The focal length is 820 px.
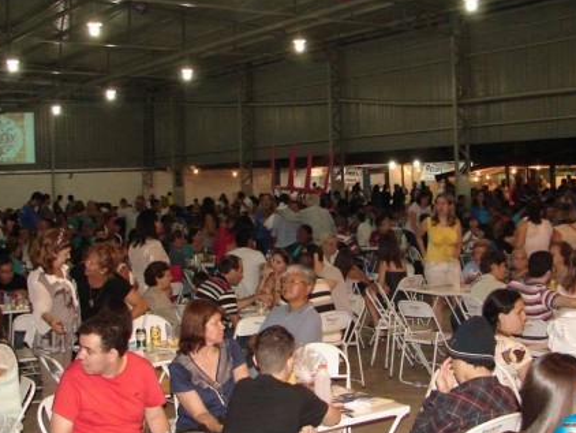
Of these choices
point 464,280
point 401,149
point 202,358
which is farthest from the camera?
point 401,149

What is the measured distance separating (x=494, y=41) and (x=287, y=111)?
667 cm

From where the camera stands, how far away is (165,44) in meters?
20.2

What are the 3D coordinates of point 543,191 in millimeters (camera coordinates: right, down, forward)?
(4736, -457, 15268)

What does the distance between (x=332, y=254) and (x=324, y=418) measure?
5.32 m

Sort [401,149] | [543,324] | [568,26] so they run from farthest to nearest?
[401,149] > [568,26] > [543,324]

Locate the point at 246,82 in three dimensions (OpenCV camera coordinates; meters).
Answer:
(-1.18, -3.78, 23.10)

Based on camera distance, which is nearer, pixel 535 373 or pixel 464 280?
pixel 535 373

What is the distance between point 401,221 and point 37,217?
6.70 m

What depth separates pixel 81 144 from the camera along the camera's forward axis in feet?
87.9

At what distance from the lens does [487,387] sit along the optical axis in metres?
3.38

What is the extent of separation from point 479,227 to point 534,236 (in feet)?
6.92

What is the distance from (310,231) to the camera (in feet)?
30.4

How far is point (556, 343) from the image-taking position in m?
5.46

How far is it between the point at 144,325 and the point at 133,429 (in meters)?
2.39

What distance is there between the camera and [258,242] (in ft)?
38.6

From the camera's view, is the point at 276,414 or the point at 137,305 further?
the point at 137,305

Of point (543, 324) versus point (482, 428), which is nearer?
point (482, 428)

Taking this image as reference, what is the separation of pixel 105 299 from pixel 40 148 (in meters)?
21.4

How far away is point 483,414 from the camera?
10.8ft

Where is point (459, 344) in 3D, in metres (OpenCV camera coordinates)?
(0.73, 0.55, 3.55)

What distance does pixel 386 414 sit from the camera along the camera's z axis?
161 inches

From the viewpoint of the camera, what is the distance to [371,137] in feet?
62.8
